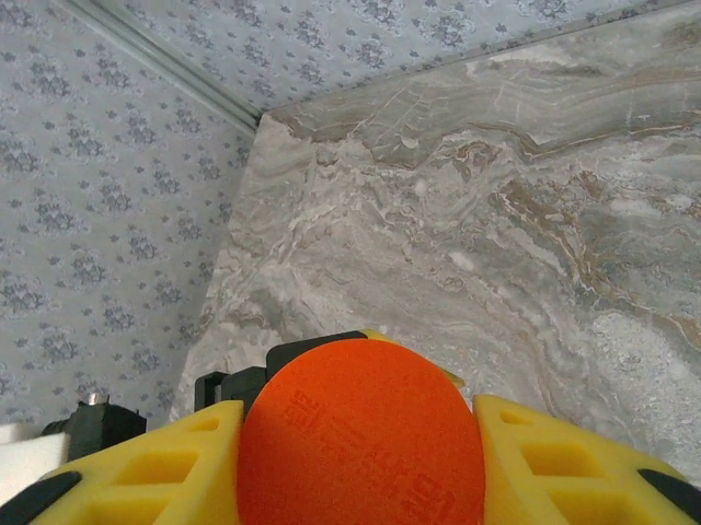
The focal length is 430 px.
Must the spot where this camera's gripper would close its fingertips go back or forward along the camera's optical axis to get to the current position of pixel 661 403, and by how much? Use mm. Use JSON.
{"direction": "forward", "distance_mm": 218}

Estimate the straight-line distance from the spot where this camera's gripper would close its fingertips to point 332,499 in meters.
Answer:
0.020

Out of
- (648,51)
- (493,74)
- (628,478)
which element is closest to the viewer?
(628,478)

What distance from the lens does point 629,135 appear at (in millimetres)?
383

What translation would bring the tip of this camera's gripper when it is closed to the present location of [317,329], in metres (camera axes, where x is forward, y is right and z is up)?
(0.443, -0.045, -0.048)

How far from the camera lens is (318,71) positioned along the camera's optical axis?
0.649m

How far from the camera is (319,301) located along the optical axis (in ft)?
1.799

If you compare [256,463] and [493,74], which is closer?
[256,463]

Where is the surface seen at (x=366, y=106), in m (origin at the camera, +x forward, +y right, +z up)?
(0.610, 0.021, 0.224)

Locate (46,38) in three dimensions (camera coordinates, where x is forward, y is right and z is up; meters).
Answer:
(0.574, -0.414, 0.304)

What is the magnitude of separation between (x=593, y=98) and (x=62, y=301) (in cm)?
71.0

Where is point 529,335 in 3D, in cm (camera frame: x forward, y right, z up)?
(38.2, 15.9, -6.5)

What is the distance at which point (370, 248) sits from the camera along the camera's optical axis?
0.525 metres

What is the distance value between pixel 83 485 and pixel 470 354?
384 millimetres

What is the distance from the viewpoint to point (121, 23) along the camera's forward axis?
2.049 ft

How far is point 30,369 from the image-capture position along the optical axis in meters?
0.579

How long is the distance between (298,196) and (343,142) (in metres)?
0.103

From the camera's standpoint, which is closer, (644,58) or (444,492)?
(444,492)

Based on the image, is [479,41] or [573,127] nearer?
[573,127]

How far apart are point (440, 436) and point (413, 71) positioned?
603 millimetres

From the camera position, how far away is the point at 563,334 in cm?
36.5

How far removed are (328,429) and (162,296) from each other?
2.340 ft

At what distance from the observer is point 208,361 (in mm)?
649

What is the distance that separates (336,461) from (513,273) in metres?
0.367

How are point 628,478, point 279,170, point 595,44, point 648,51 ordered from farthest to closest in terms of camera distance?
point 279,170
point 595,44
point 648,51
point 628,478

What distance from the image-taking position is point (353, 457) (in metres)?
0.078

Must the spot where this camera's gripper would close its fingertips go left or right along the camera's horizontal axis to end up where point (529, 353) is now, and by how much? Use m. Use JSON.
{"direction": "right", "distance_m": 0.156}
